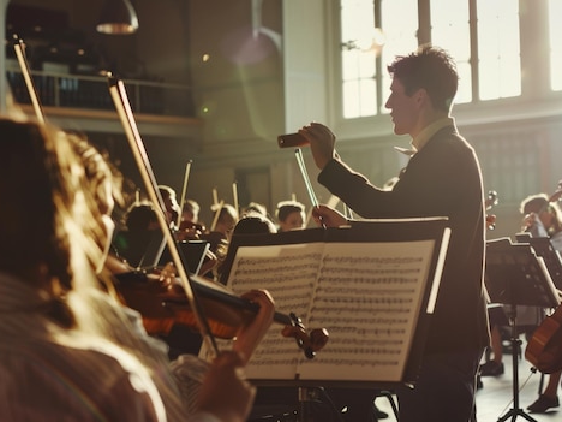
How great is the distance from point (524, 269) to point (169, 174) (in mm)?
12228

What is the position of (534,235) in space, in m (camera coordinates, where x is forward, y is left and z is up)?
(8.85, -2.20, -0.21)

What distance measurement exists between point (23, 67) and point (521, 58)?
1145 centimetres

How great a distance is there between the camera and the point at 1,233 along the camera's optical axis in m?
1.25

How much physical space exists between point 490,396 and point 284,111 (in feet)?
28.8

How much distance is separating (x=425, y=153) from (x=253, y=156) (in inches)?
514

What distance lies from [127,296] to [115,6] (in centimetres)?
1024

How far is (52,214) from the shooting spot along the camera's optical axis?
127 cm

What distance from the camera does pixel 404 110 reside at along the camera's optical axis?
9.54ft

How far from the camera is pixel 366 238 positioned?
242cm

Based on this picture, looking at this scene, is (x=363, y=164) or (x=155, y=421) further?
(x=363, y=164)

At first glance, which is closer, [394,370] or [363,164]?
[394,370]

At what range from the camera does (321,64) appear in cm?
1539

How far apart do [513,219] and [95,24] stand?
28.5ft

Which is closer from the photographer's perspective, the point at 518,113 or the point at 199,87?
the point at 518,113

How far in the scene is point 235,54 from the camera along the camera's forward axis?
16082 mm

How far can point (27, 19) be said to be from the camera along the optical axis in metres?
17.4

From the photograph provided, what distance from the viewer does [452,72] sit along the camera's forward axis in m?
2.92

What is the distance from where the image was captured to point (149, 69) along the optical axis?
1746 cm

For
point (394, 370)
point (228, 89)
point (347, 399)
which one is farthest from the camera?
point (228, 89)

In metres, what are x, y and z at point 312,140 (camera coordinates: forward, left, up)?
(2.74, -0.09, 0.19)

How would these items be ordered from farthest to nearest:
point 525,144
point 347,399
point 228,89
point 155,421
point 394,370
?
1. point 228,89
2. point 525,144
3. point 347,399
4. point 394,370
5. point 155,421

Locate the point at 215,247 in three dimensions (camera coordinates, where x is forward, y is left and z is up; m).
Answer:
(7.06, 0.45, -0.25)
